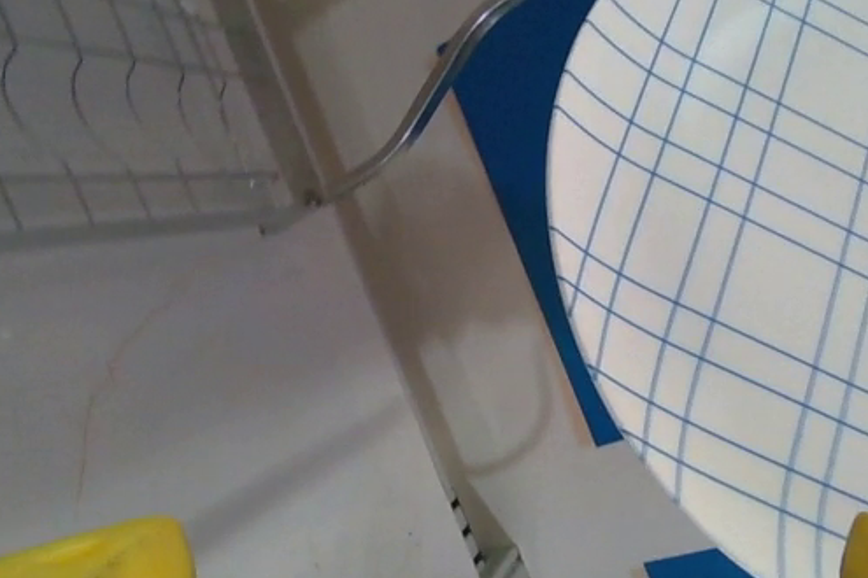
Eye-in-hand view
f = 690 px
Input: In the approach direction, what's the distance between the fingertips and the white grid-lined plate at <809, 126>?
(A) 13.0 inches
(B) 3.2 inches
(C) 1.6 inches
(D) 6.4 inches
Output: D
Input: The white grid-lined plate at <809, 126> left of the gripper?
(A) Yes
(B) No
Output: B
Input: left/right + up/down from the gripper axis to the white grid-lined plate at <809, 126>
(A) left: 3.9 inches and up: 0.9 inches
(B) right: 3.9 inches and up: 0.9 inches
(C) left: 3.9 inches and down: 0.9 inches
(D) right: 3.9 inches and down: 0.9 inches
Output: B
